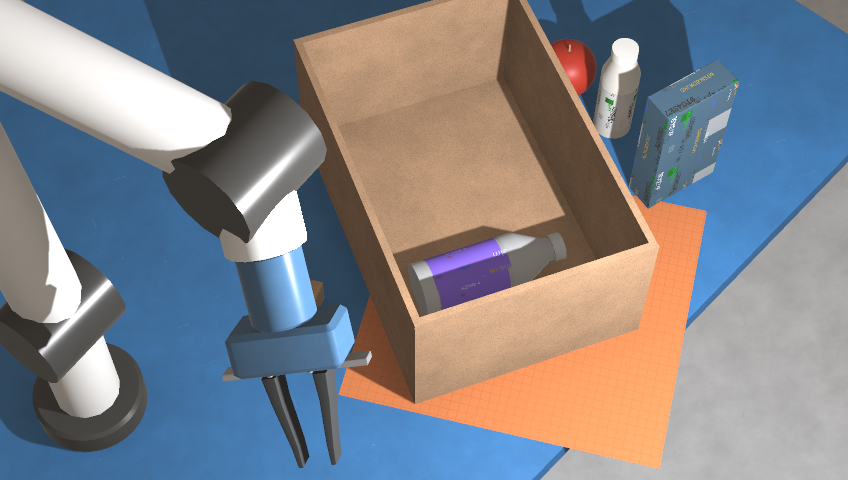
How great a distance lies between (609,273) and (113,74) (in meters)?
0.597

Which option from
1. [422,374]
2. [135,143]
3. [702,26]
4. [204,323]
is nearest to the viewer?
[135,143]

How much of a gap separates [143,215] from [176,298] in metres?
0.119

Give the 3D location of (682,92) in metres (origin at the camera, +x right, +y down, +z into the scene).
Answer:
(0.275, -0.157, 1.611)

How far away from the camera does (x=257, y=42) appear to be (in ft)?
6.120

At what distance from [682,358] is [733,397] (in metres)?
0.099

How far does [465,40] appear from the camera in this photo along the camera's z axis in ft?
5.733

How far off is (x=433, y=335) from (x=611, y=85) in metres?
0.402

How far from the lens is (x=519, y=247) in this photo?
1633mm

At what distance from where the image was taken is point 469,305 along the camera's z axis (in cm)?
147.2

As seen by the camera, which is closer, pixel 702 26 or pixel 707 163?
pixel 707 163

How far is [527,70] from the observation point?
68.12 inches

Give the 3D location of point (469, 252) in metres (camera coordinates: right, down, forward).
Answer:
(0.049, 0.013, 1.631)

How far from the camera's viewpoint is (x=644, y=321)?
1.658 m

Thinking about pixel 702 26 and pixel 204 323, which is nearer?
pixel 204 323

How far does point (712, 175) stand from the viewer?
5.781ft

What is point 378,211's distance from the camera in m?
1.730

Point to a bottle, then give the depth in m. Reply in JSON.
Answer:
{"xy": [481, 269], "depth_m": 1.621}
